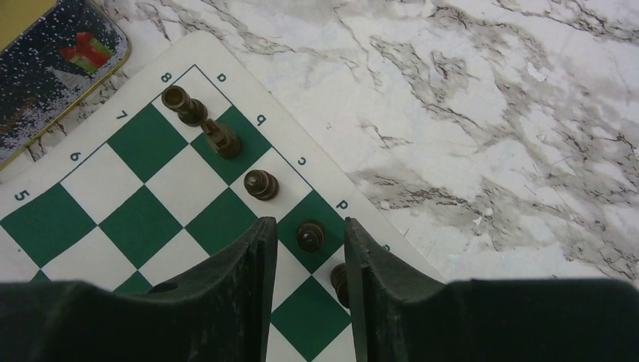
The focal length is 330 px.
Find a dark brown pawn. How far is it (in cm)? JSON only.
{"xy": [260, 184], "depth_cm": 16.4}
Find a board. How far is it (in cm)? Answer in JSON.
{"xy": [132, 203], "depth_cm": 20.0}
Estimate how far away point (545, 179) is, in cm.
21.0
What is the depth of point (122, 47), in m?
0.20
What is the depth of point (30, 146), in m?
0.20
